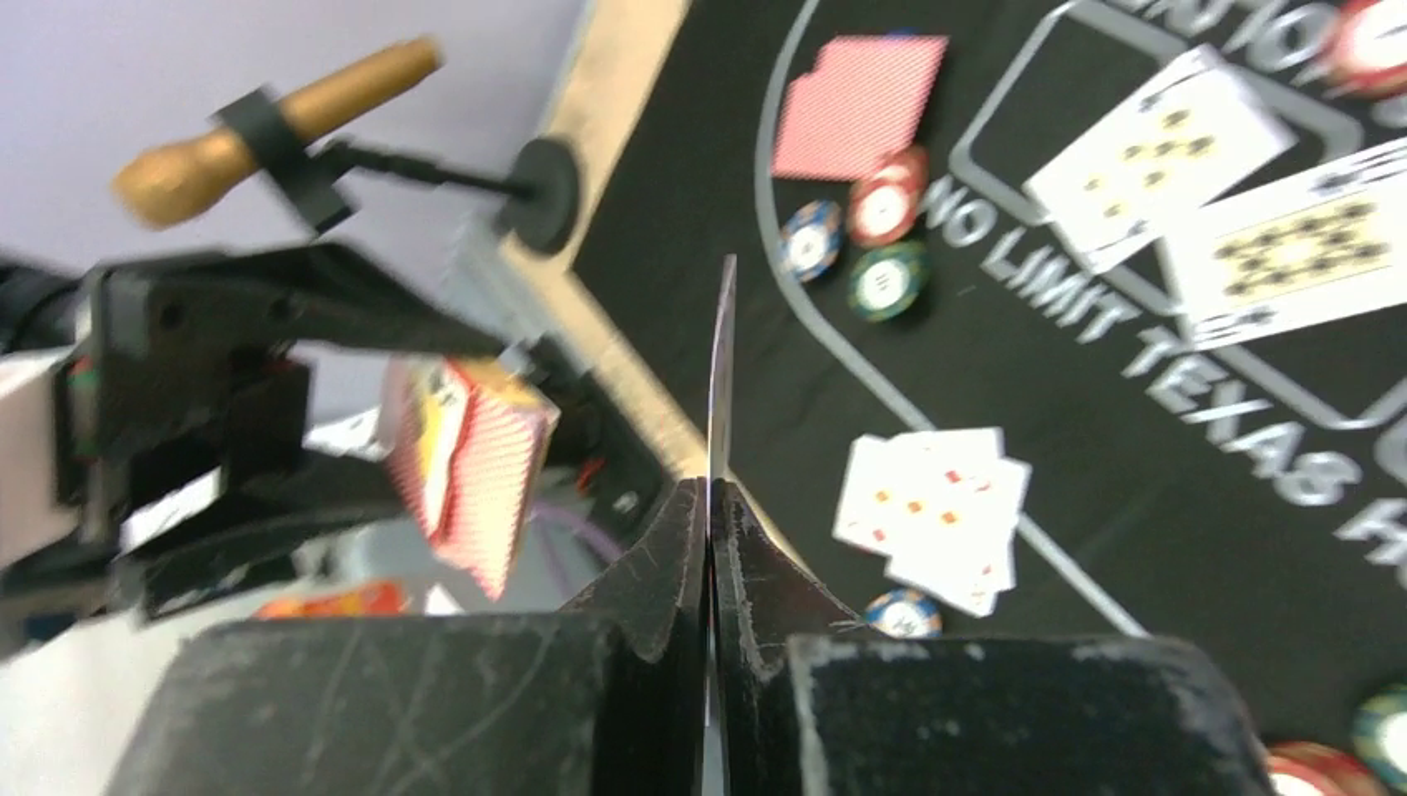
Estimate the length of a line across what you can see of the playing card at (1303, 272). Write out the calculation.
True span ≈ 6.2 cm
Endpoints: (1279, 182), (1317, 323)
Span in pixels = sqrt((1317 - 1279)^2 + (323 - 182)^2) = 146 px
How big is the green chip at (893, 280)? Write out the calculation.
True span ≈ 4.6 cm
Endpoints: (849, 292), (928, 272)
Span in pixels = sqrt((928 - 849)^2 + (292 - 272)^2) = 81 px
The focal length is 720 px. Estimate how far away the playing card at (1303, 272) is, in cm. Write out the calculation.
Distance from the camera = focal length * true span / span in pixels = 720 * 6.2 / 146 = 30.6 cm
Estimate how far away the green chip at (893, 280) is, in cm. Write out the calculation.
Distance from the camera = focal length * true span / span in pixels = 720 * 4.6 / 81 = 40.9 cm
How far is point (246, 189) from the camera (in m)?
0.62
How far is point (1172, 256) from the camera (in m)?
0.33
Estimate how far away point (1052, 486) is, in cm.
37.0
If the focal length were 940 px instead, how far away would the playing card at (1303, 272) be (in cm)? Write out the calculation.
Distance from the camera = focal length * true span / span in pixels = 940 * 6.2 / 146 = 39.9 cm
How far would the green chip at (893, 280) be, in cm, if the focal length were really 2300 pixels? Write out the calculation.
Distance from the camera = focal length * true span / span in pixels = 2300 * 4.6 / 81 = 130.6 cm
